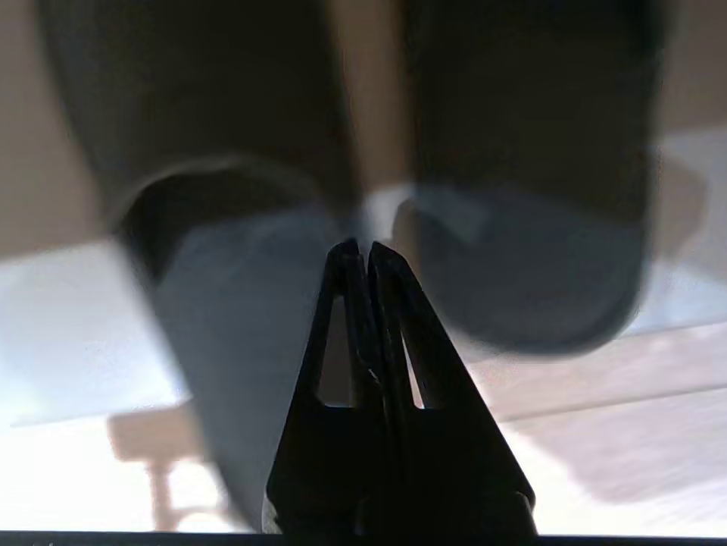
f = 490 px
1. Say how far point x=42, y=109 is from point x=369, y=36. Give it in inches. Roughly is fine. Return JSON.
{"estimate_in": 5}
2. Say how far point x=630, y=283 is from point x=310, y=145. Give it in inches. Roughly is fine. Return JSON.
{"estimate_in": 6}
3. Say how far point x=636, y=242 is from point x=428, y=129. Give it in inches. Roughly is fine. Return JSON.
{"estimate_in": 4}
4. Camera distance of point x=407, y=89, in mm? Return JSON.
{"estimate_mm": 192}
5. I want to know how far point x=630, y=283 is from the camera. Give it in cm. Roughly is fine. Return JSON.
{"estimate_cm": 22}
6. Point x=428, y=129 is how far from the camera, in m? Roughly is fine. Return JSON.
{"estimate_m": 0.19}
